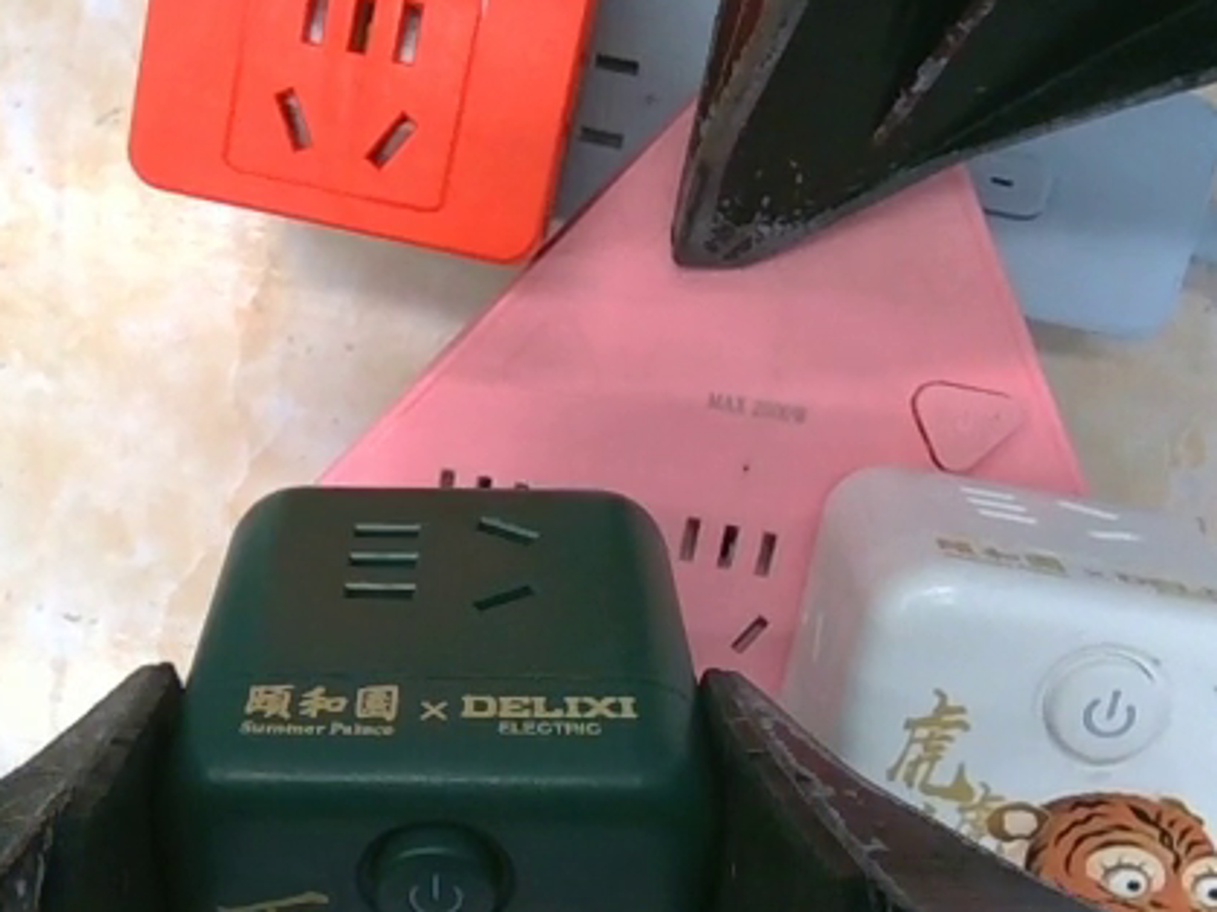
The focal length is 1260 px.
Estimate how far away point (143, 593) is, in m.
0.267
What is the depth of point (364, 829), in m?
0.119
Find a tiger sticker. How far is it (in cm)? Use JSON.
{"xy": [1122, 852], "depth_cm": 15.7}
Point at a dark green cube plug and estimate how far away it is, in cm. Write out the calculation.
Position in the image: (437, 800)
Endpoints: (161, 799), (712, 806)
Apparent span = √((712 - 161)² + (806 - 799)²) = 551 px
True span ≈ 5.3 cm
Depth = focal length · true span / apparent span = 1260 · 5.3 / 551 = 12.1 cm
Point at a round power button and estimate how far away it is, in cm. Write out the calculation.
Position in the image: (1105, 698)
Endpoints: (1041, 705), (1169, 705)
Apparent span = 1169 - 1041 = 128 px
True span ≈ 1.5 cm
Depth = focal length · true span / apparent span = 1260 · 1.5 / 128 = 14.8 cm
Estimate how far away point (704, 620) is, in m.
0.210
